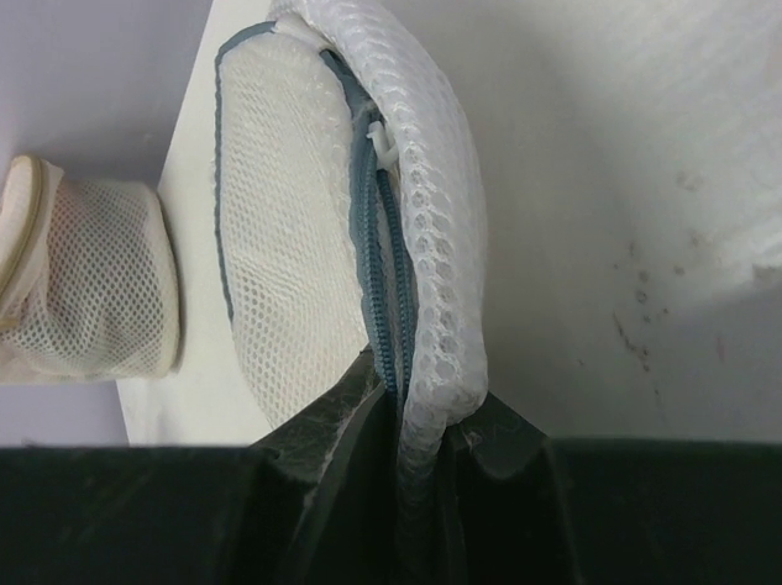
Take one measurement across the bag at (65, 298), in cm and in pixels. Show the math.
True span ~ 15.6 cm
Edges: (44, 383), (95, 181)
Span in pixels = sqrt((95 - 44)**2 + (383 - 181)**2) = 208 px
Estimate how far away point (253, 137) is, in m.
0.165
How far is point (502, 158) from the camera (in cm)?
13.5
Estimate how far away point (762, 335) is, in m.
0.092
